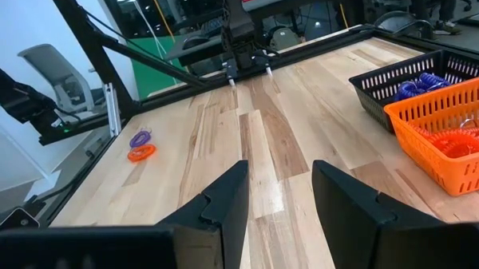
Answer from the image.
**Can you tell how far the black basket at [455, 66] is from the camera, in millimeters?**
375

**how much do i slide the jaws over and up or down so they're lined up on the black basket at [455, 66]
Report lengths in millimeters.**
right 274, then up 6

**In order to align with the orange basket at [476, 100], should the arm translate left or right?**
right

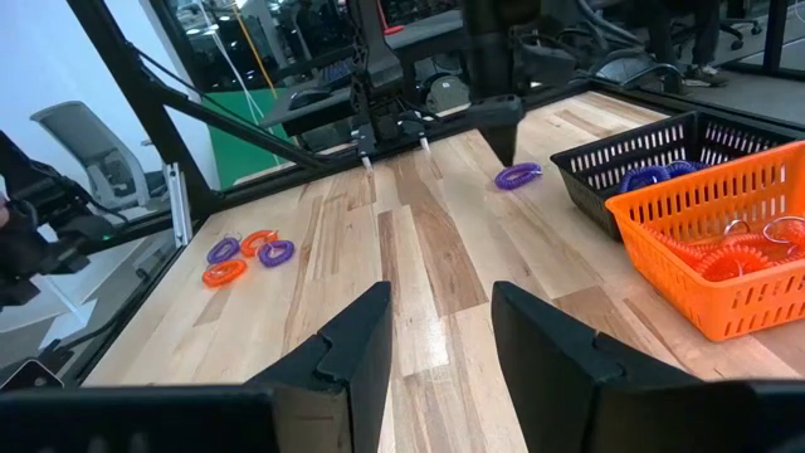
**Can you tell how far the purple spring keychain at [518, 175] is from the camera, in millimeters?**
502

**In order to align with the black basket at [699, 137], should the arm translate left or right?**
right

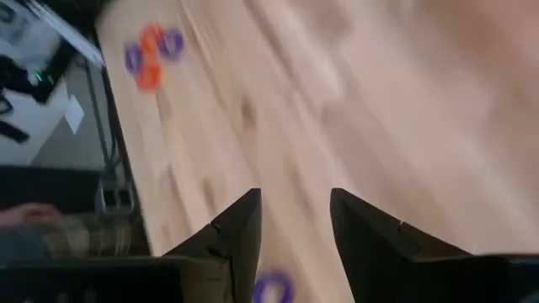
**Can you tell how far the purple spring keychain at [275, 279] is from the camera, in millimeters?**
292

